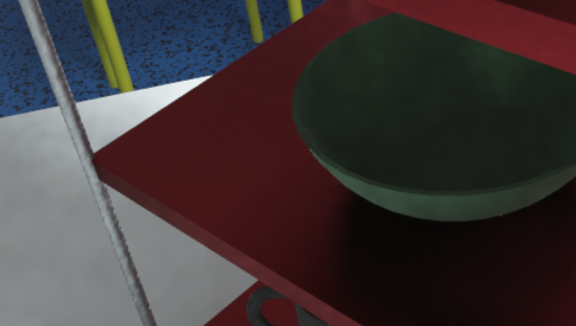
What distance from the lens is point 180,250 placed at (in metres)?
0.790

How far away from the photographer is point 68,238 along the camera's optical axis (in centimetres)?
82.4

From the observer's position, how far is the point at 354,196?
0.497 metres

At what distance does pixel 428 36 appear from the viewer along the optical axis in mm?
539

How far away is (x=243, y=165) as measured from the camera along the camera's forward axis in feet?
1.744

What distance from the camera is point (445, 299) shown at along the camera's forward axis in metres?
0.430

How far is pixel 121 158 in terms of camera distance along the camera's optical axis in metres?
0.554

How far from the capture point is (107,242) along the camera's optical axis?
81.3 centimetres

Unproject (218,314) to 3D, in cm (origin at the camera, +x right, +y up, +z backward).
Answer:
(-5.3, -11.7, -70.5)

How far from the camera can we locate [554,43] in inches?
9.97
